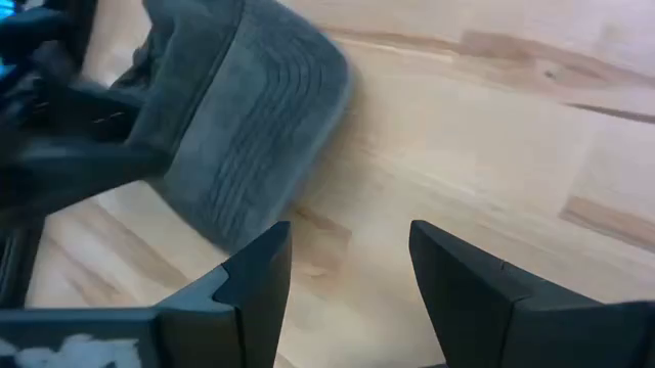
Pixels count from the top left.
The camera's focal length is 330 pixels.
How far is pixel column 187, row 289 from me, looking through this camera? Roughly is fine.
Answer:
6 centimetres
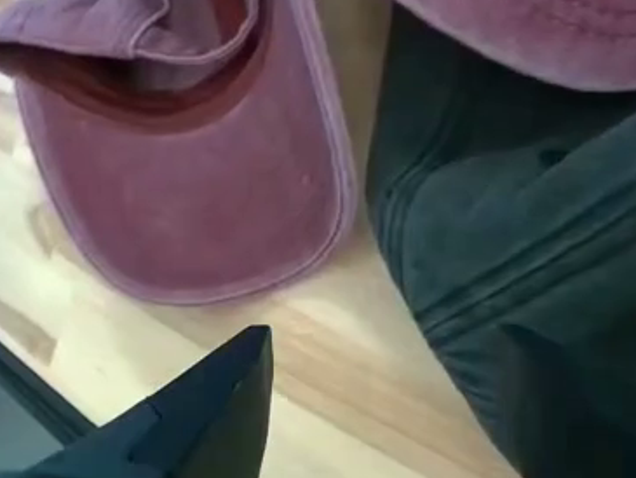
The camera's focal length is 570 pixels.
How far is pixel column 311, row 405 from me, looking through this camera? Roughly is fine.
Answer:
21 centimetres
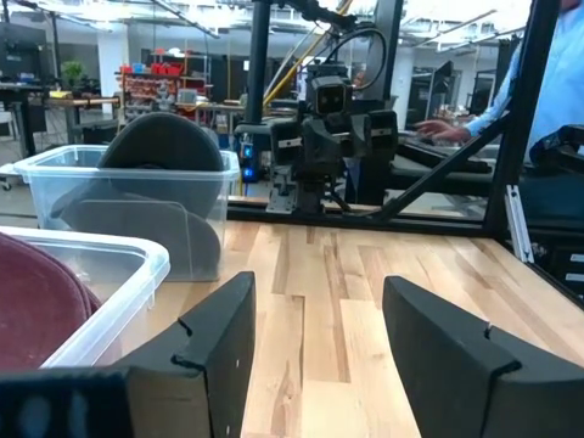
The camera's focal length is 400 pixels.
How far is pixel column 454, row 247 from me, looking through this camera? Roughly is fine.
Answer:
71 centimetres
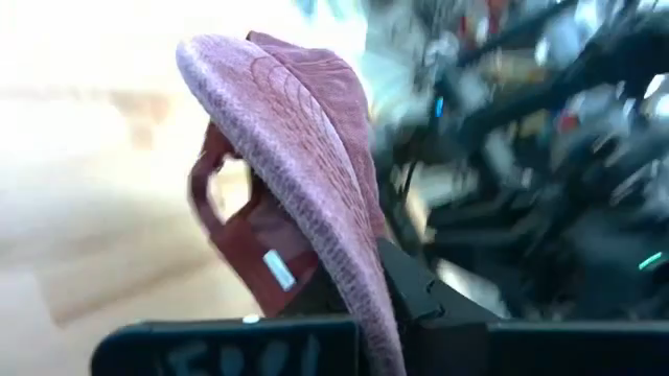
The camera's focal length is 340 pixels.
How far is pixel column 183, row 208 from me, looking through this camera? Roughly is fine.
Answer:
35 centimetres
